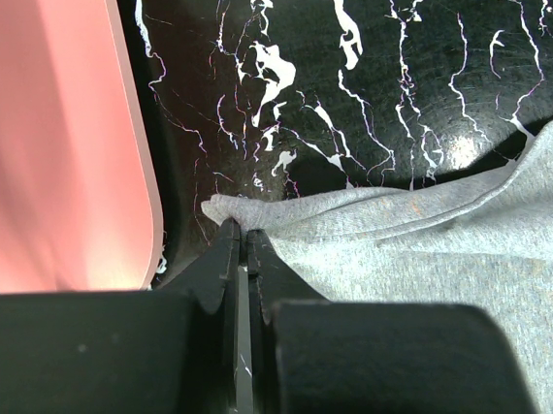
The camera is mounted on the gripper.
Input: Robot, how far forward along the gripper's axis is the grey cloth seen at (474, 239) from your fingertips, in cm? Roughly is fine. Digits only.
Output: 3
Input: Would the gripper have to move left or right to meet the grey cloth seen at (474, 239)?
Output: right
